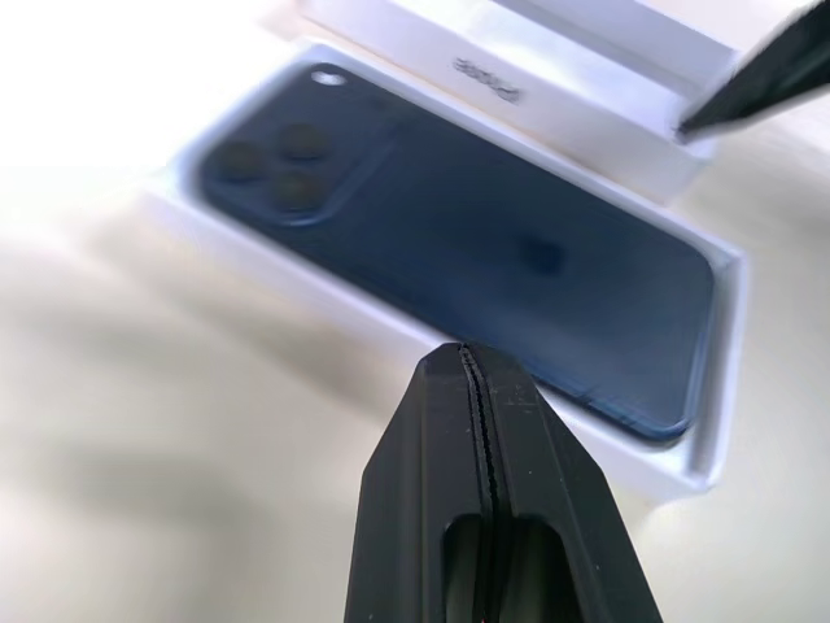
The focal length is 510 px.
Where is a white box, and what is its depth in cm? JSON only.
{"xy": [687, 467], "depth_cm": 12.5}
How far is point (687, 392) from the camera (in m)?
0.13
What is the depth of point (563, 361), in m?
0.12
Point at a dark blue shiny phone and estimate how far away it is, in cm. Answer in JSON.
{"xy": [365, 169], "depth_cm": 14.5}
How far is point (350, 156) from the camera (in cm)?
14.7
